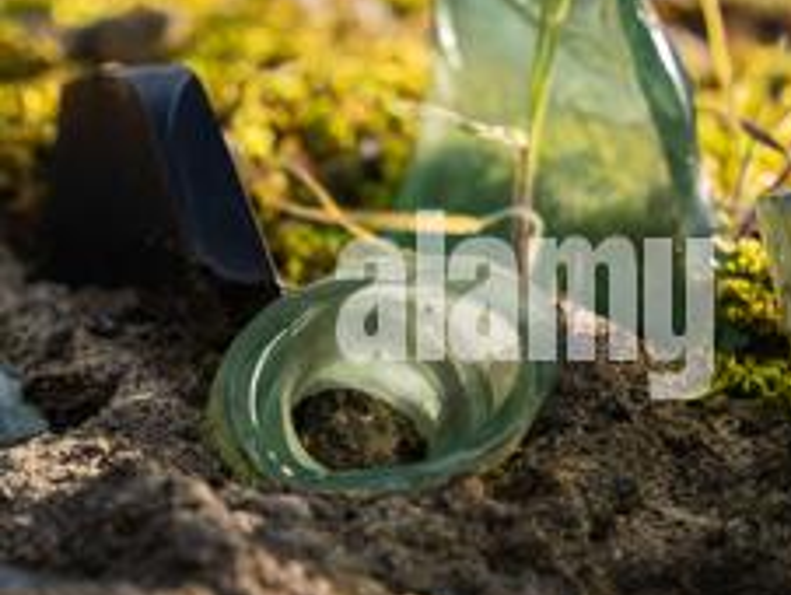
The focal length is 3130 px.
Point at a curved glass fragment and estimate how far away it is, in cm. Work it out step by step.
Pixel: (386, 365)
Opposite edges: (211, 400), (551, 362)
Size in pixels = √((551 - 211)² + (400 - 362)²) = 342 px
Real size ≈ 2.8 cm
Distance from the camera = focal length × real size / size in pixels = 3130 × 2.8 / 342 = 25.6 cm
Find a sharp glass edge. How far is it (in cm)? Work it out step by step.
Pixel: (152, 187)
Opposite edges: (71, 82), (253, 309)
Size in pixels = √((253 - 71)² + (309 - 82)²) = 291 px
Real size ≈ 2.6 cm
Distance from the camera = focal length × real size / size in pixels = 3130 × 2.6 / 291 = 28.0 cm
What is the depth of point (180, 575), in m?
0.224
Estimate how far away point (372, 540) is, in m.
0.236
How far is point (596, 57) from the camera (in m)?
0.282
